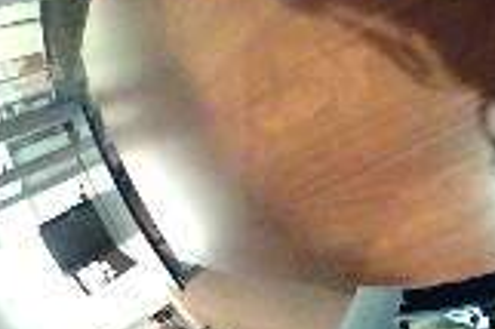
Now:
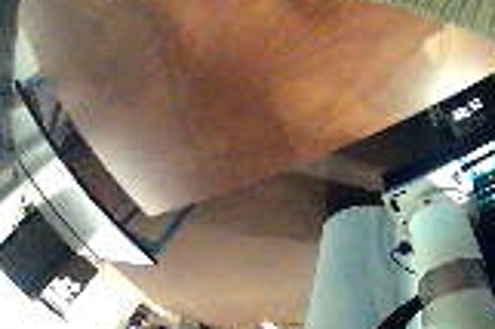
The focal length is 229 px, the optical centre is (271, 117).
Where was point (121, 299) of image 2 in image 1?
[151, 295]
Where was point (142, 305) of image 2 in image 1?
[170, 306]
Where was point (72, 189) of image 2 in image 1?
[121, 206]
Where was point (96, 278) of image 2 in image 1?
[132, 271]
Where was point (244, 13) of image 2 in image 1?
[259, 146]
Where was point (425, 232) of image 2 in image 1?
out of view
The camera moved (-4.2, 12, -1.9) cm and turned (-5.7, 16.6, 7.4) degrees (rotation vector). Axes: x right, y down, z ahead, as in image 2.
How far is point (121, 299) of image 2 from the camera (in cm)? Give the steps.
Same point in image 1: (151, 295)
Lens distortion: too large to triangulate
Estimated depth ≈ 372.9 cm
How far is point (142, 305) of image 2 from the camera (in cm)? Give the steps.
Same point in image 1: (170, 306)
Lens distortion: too large to triangulate
Estimated depth ≈ 391.0 cm
